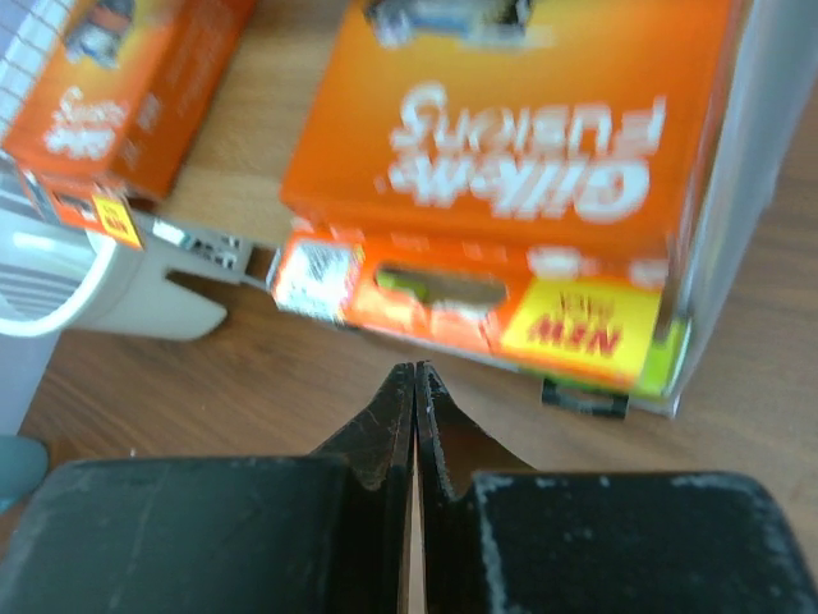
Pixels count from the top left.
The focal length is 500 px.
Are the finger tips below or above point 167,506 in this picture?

above

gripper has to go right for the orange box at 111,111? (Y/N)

N

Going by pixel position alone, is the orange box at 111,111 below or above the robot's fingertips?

above

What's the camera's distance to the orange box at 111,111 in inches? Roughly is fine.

8 inches

